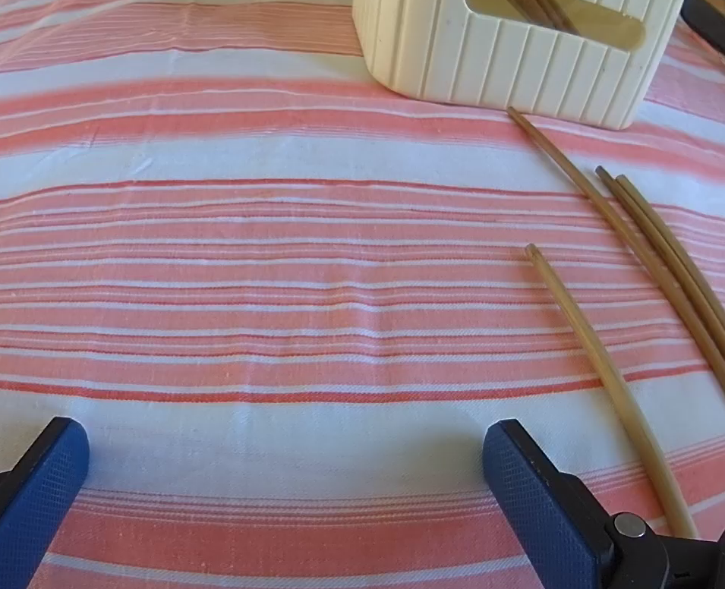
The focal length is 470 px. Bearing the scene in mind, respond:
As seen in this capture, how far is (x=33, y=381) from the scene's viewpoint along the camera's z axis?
0.343ft

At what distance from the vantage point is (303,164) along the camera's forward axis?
16.6cm

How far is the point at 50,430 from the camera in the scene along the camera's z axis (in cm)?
8.6

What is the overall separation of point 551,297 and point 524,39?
119 mm

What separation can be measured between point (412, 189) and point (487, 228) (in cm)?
3.0

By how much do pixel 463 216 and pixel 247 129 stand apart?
0.090m

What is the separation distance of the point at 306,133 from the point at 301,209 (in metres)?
0.043

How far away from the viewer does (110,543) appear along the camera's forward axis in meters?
0.086

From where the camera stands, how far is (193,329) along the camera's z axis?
0.401 feet

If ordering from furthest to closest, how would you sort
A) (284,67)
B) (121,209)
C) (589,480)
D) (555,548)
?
(284,67), (121,209), (589,480), (555,548)

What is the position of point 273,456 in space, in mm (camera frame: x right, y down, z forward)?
(-20, 39, 106)

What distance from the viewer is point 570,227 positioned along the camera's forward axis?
0.167 metres

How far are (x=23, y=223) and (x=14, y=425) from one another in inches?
3.11

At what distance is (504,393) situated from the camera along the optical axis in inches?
4.87

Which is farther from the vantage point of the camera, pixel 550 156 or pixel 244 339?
pixel 550 156

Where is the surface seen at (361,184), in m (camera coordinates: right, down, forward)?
(0.000, -0.039, 0.163)

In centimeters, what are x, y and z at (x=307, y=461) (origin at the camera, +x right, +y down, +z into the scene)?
(-1.2, 4.0, 10.6)

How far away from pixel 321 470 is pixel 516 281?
0.282 ft

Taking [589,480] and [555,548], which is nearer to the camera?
[555,548]

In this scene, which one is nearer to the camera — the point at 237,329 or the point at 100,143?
the point at 237,329

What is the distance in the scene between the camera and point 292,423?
0.111m

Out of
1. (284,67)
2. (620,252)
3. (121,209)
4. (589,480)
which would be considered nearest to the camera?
(589,480)

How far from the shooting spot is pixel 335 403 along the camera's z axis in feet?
0.380
